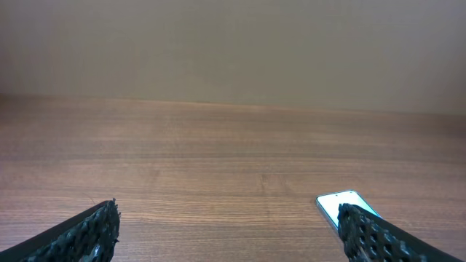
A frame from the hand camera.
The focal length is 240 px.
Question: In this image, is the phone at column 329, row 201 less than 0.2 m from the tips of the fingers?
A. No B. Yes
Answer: A.

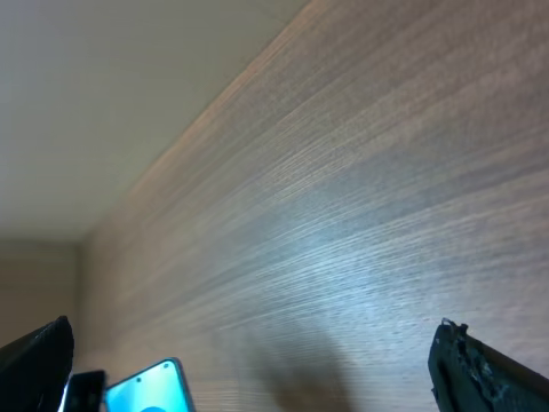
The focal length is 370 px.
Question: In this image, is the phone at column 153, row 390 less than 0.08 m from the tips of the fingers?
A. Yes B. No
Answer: B.

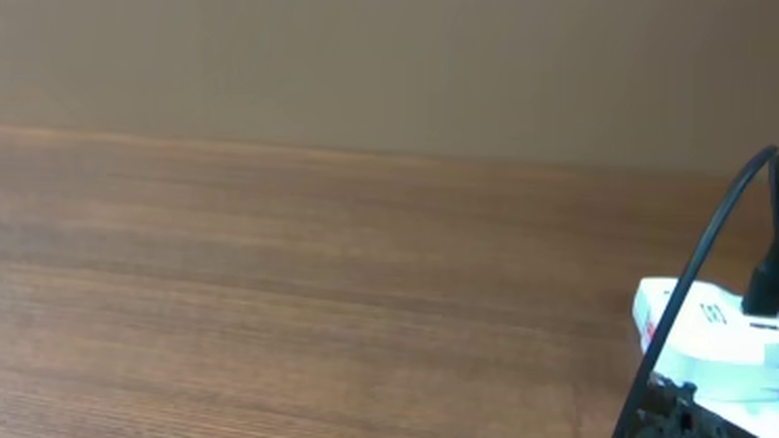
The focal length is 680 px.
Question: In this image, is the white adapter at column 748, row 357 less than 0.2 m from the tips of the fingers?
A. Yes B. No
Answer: B.

